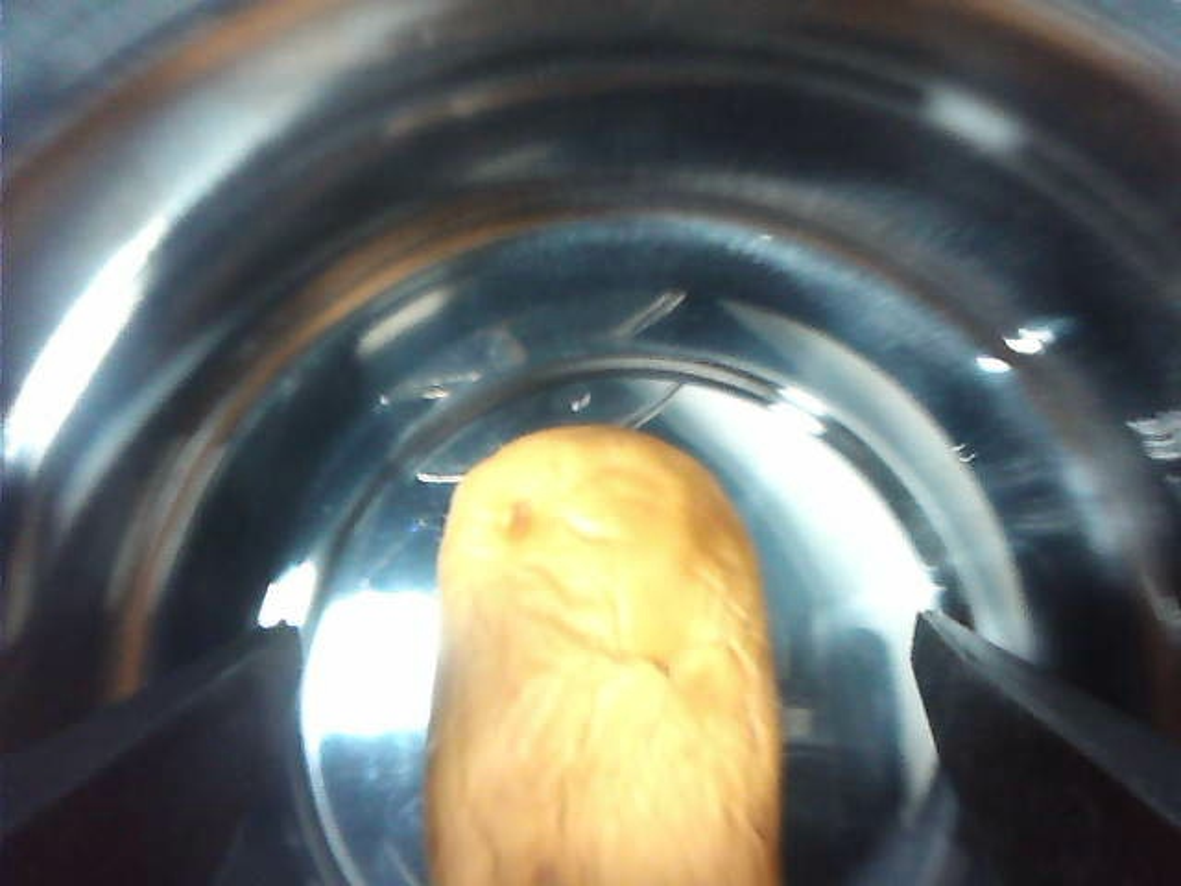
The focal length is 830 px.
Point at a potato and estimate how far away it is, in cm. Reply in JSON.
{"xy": [609, 748], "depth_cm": 10.0}
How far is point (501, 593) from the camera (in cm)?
10.7
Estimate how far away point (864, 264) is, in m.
0.139
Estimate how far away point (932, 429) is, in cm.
15.0
